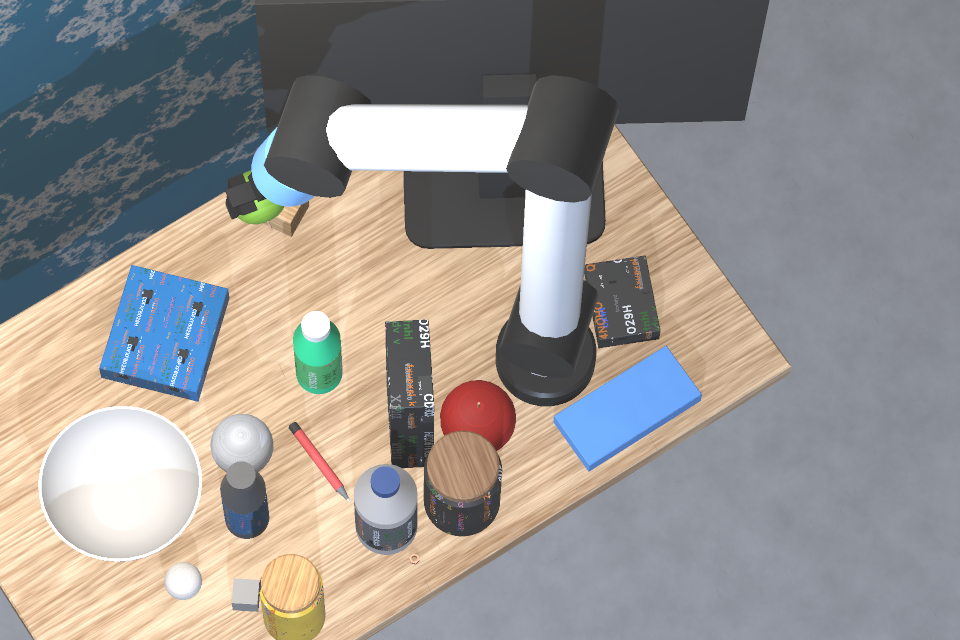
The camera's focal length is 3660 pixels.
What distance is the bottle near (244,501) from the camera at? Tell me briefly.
3.77 metres, roughly.
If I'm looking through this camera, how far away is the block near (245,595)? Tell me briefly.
It's about 3.83 metres away.
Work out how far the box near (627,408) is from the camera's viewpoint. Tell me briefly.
Roughly 3.91 metres.
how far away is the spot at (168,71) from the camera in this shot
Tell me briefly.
4.37 metres, roughly.
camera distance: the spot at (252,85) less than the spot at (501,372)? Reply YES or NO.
NO
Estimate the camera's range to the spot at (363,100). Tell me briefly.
Close to 3.52 metres.
